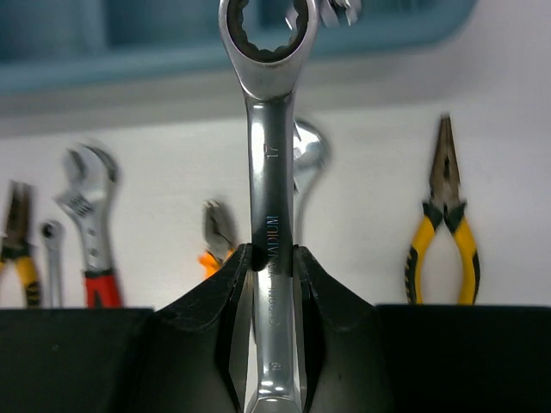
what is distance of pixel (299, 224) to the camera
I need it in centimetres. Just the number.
30

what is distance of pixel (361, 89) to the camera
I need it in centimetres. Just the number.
28

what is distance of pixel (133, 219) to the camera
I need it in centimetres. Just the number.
33

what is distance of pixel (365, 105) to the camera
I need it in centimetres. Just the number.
28

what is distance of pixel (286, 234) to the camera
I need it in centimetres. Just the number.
14

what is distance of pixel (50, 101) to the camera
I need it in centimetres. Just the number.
33

